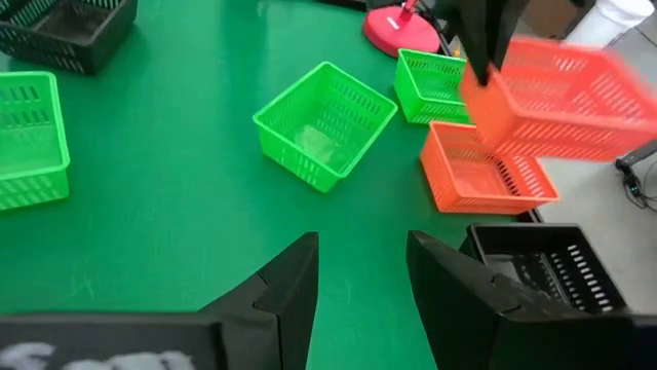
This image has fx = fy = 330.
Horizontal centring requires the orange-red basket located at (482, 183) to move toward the left.
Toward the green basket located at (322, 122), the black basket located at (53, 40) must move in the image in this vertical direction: down.
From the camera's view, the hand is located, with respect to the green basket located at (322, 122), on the right.
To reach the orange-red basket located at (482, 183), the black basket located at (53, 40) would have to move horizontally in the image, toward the right.
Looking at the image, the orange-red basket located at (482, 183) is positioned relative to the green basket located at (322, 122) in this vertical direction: down.
